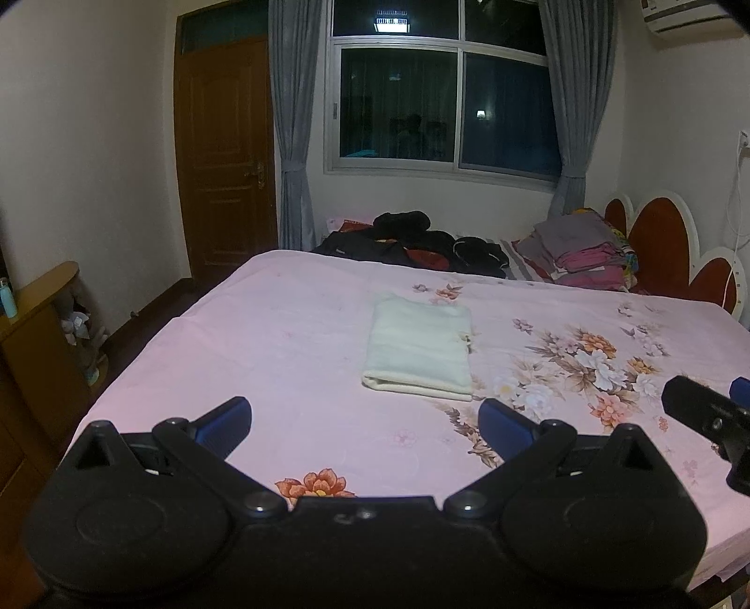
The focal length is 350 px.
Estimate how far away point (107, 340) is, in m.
1.782
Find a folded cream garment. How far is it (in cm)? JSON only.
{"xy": [420, 352], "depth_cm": 65.9}
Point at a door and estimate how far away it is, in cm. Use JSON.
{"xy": [225, 155], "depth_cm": 211.2}
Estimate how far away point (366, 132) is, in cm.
208.0
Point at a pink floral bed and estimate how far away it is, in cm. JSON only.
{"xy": [291, 337], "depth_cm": 69.0}
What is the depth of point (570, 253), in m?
1.645
